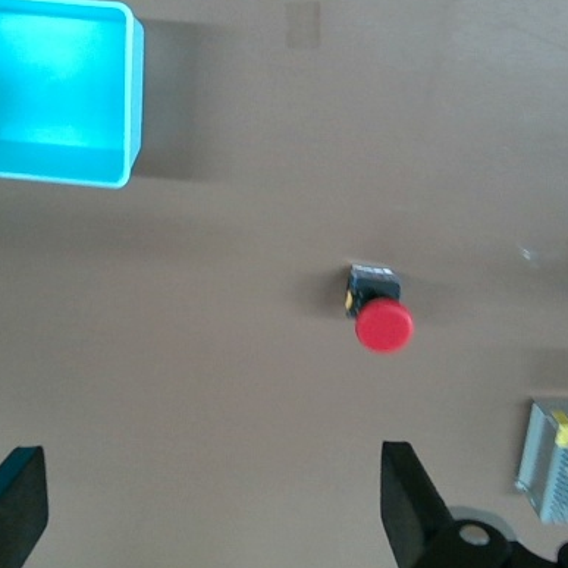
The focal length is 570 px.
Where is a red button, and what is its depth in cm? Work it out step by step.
Location: (383, 323)
Endpoints: (372, 350), (396, 301)
Span in pixels = √((396 - 372)² + (350 - 301)²) = 55 px
Actual span ≈ 3.7 cm
Distance = focal length × actual span / span in pixels = 570 × 3.7 / 55 = 38.3 cm
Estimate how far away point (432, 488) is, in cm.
12.5
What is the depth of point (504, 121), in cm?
40.8
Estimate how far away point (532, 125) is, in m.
0.41
